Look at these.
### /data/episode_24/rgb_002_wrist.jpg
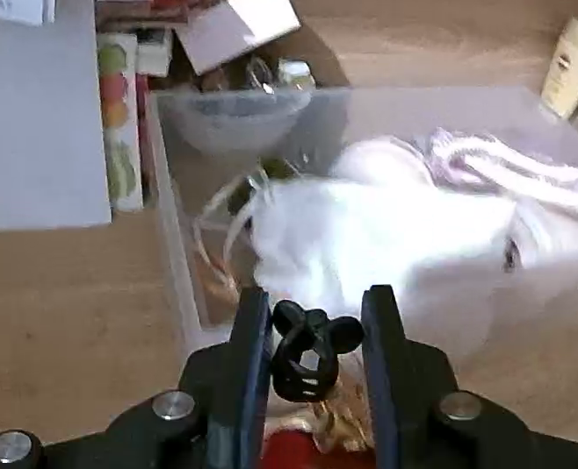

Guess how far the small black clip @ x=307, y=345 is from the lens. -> 116 mm
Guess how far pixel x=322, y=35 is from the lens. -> 397 mm
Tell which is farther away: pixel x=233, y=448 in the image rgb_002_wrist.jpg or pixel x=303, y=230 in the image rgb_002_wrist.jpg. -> pixel x=303, y=230 in the image rgb_002_wrist.jpg
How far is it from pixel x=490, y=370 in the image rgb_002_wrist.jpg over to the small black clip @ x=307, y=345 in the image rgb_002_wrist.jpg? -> 175 mm
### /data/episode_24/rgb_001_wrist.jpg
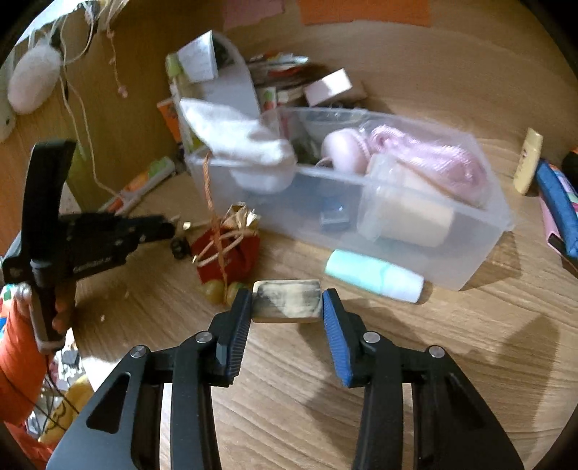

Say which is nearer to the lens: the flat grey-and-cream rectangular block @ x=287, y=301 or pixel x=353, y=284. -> the flat grey-and-cream rectangular block @ x=287, y=301
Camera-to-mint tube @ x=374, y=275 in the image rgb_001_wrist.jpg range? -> 142 mm
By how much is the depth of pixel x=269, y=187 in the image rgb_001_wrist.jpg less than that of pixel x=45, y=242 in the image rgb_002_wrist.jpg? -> 130 mm
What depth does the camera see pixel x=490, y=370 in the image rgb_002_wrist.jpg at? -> 255 mm
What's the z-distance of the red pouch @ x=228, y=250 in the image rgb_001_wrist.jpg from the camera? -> 163 mm
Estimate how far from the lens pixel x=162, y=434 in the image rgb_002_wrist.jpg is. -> 74 mm
